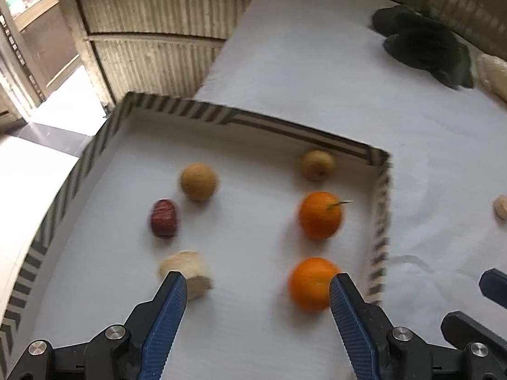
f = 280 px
right or left: where does the brown round fruit located at (x=198, y=179) have to go to get to the orange located at (x=310, y=279)? -> Right
which way does the brown round fruit located at (x=198, y=179) move in the image to get to the orange located at (x=310, y=279), up or down? -> Down
Compared with 4 cm, is the brown round fruit located at (x=198, y=179) wider? -> No
